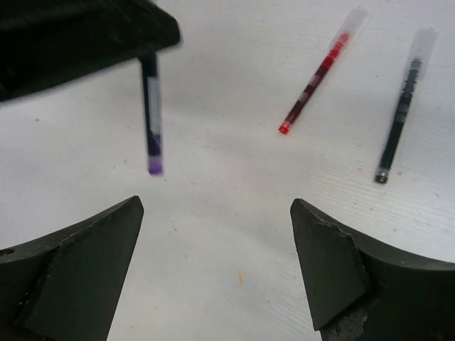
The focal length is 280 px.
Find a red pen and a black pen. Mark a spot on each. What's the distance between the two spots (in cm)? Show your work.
Red pen: pixel (351, 25), depth ~ 27.2 cm
Black pen: pixel (425, 37), depth ~ 24.5 cm
Gap across the image ~ 5.9 cm
Depth gap = 27.2 - 24.5 = 2.7 cm
Distance = sqrt(gap across the image**2 + depth gap**2) = sqrt(5.9**2 + 2.7**2) = 6.5 cm
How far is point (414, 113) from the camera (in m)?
0.238
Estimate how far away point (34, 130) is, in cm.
43.4
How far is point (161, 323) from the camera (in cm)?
29.4
